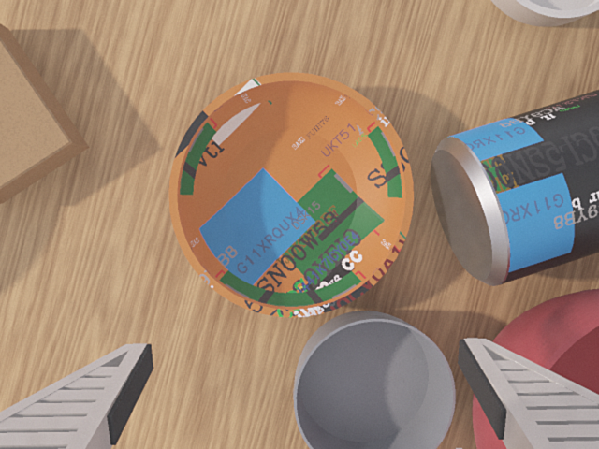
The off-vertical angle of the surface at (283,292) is 40 deg.
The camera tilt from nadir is 4 deg.
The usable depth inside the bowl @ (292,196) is 2.3 cm.
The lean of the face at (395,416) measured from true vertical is 90 deg.
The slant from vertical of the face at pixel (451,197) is 0 deg.
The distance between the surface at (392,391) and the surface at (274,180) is 11.8 cm.
